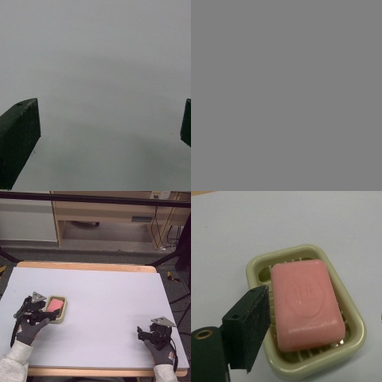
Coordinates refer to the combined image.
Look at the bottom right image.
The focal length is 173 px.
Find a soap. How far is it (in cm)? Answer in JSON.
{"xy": [306, 305], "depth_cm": 14.3}
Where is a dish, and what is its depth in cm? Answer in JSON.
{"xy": [356, 322], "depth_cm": 14.8}
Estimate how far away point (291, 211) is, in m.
0.275
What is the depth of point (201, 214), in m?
0.263
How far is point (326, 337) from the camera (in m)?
0.135
